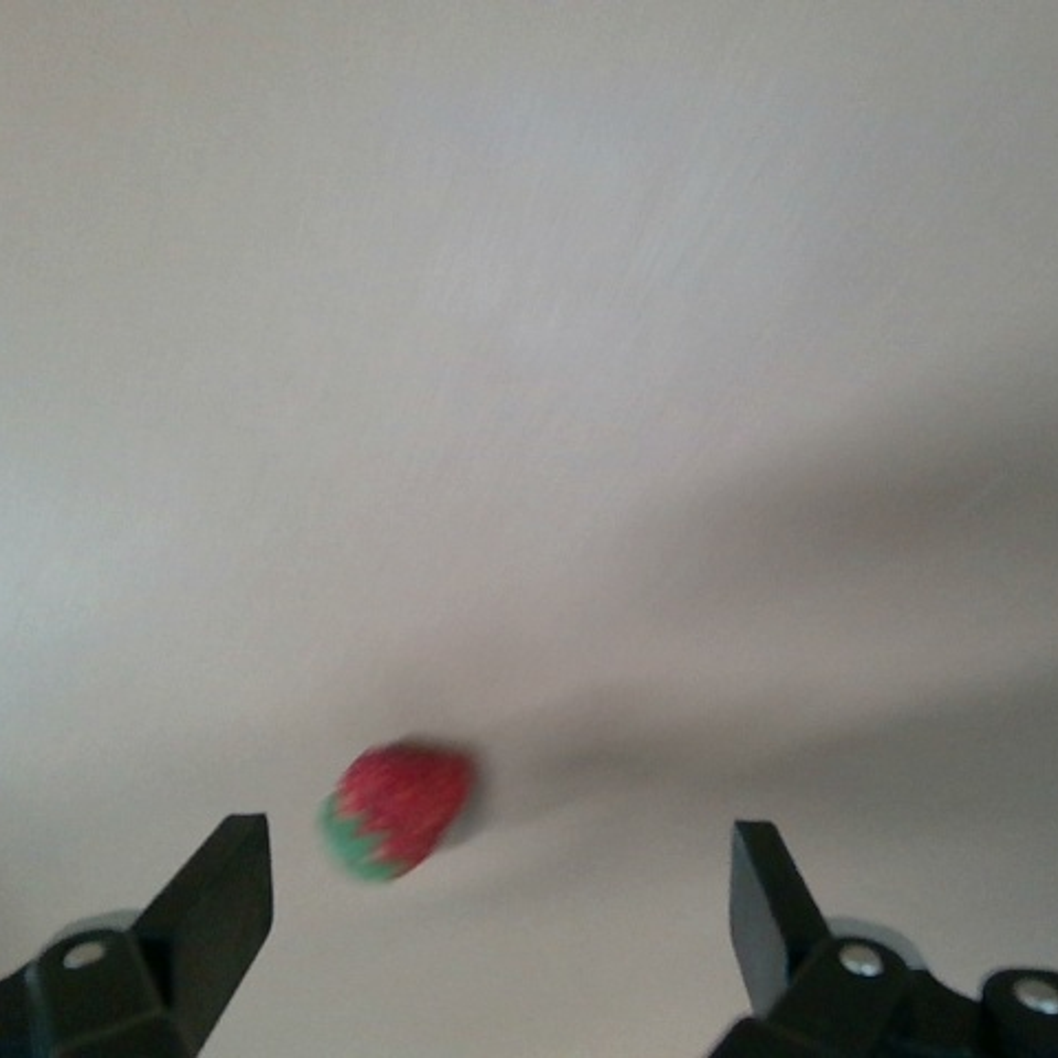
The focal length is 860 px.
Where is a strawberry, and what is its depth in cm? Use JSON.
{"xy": [404, 792], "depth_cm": 23.0}
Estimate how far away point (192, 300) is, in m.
0.23
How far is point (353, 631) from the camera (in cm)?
23.8
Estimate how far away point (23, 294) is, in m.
0.25
